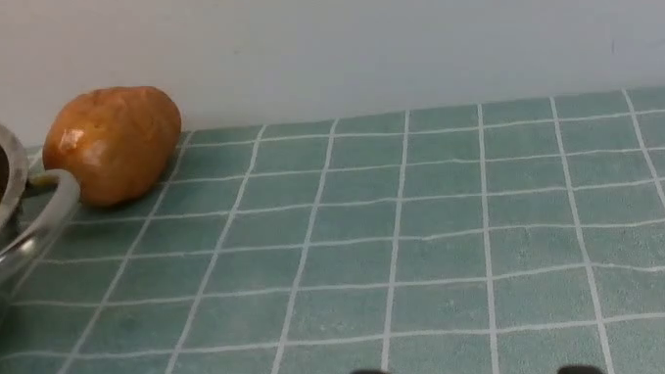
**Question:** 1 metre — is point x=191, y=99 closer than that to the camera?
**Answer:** Yes.

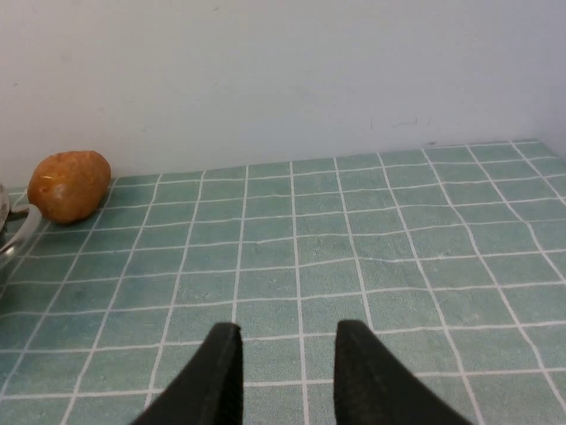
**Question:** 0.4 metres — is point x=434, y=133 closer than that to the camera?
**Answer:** No.

